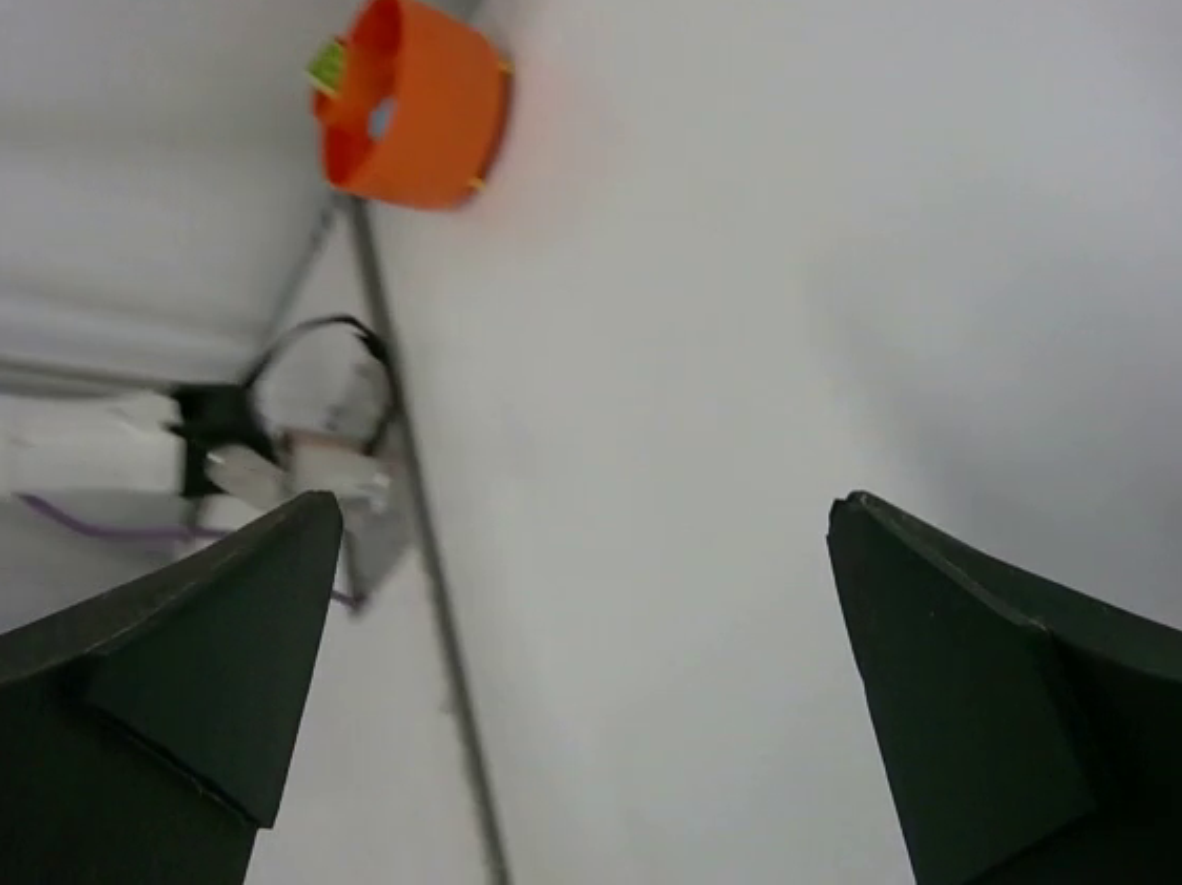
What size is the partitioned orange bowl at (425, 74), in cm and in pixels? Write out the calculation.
Actual size ≈ 13.9 cm
Edges: (368, 196), (456, 21)
Apparent size = √((456 - 368)² + (196 - 21)²) = 196 px
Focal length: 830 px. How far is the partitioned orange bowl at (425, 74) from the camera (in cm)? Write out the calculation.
Depth = focal length × actual size / apparent size = 830 × 13.9 / 196 = 58.9 cm
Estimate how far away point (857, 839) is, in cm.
31.8
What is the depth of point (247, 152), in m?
0.834
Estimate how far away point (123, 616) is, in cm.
8.9
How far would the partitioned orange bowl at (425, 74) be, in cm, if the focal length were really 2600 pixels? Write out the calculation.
Depth = focal length × actual size / apparent size = 2600 × 13.9 / 196 = 184.4 cm
